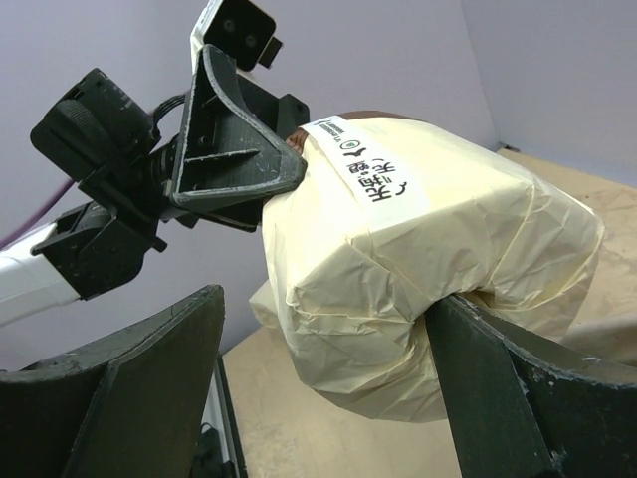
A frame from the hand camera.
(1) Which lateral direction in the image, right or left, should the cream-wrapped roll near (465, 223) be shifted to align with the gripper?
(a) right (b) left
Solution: b
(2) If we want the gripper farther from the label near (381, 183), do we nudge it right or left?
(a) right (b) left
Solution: b
